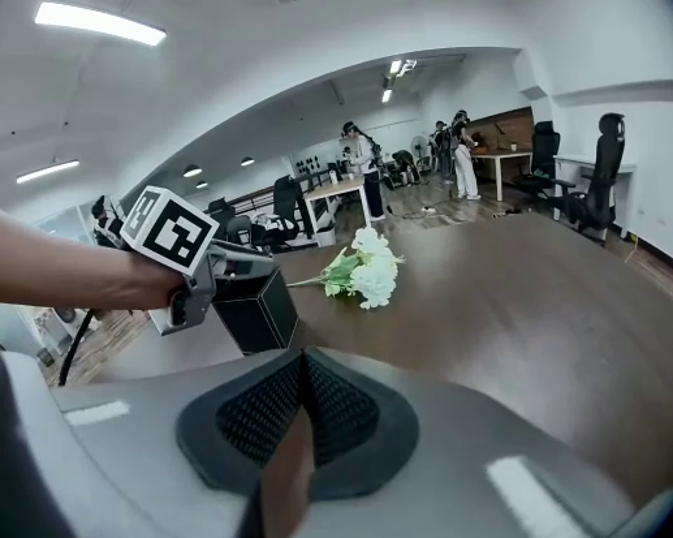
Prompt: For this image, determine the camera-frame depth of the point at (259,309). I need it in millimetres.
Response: around 247 mm

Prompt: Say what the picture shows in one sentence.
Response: The picture shows an arm with a grey device and a patterned cube near a black box and pale flowers on a brown table, with people and desks in the room behind.

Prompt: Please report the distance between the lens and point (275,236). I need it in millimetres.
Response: around 2188 mm

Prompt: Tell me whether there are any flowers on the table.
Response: Yes, there are pale flowers with green leaves lying on the table.

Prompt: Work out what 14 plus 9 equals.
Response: 14 plus 9 equals 23.

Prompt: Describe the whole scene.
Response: A brown table fills much of the foreground, with pale flowers lying on it beside a black box. An arm reaches in from the left, with a grey device and a cube bearing black-and-white square patterns near the hand. Behind the table is a bright room with white walls, desks, black office chairs and several people standing about.

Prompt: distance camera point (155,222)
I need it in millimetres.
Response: around 128 mm

